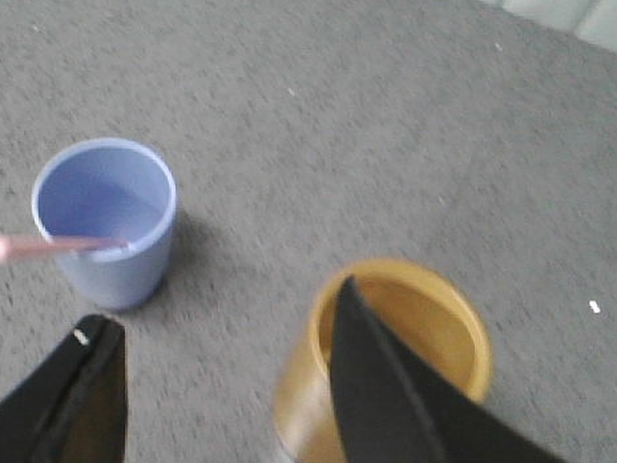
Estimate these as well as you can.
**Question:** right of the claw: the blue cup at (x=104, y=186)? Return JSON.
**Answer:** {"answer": false}

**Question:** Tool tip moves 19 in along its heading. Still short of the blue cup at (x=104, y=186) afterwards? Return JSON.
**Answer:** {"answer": false}

